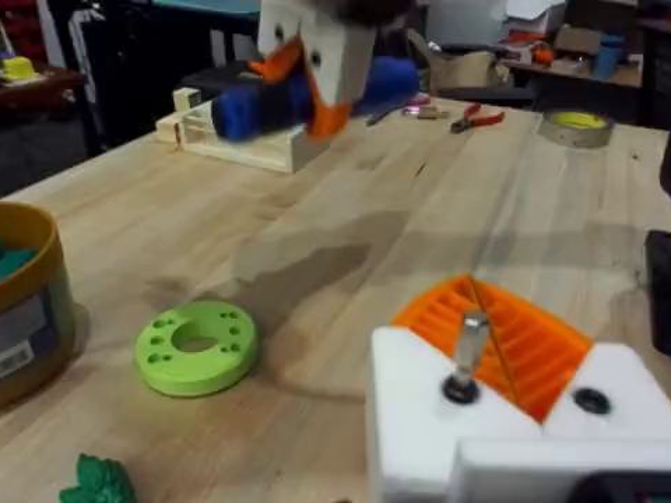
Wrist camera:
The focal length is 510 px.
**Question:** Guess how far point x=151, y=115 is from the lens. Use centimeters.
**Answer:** 221.0 cm.

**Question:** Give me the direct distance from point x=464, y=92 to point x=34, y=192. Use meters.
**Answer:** 0.998 m.

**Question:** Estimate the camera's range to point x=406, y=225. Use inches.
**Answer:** 22.3 in.

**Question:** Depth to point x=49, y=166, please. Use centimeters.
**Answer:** 279.0 cm.

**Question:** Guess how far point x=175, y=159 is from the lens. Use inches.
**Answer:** 28.2 in.

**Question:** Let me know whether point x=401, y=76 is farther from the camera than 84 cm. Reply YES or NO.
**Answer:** NO.

